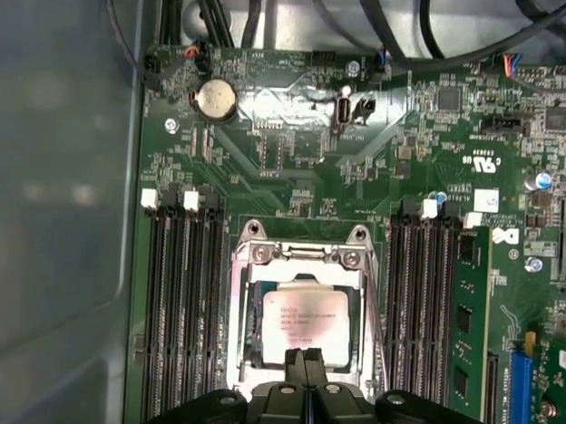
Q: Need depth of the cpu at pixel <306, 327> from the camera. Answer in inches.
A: 7.1
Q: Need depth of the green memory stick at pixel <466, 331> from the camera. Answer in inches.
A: 6.7
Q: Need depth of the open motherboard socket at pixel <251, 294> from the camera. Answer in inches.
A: 7.3
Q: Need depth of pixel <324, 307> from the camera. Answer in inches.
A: 7.2
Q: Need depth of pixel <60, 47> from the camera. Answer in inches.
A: 5.0
